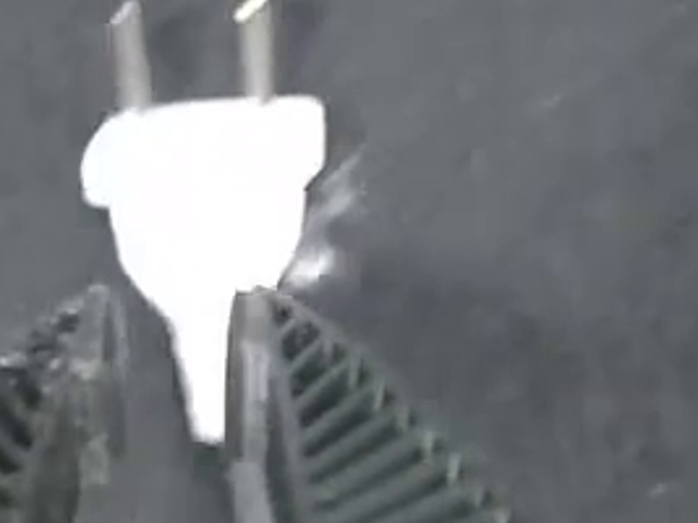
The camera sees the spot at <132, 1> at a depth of 12.5 cm.
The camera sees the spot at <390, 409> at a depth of 10.8 cm.
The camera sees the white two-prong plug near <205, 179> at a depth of 12.9 cm.
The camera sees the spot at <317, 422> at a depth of 10.9 cm.
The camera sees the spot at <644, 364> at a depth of 15.2 cm.
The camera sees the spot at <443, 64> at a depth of 13.3 cm.
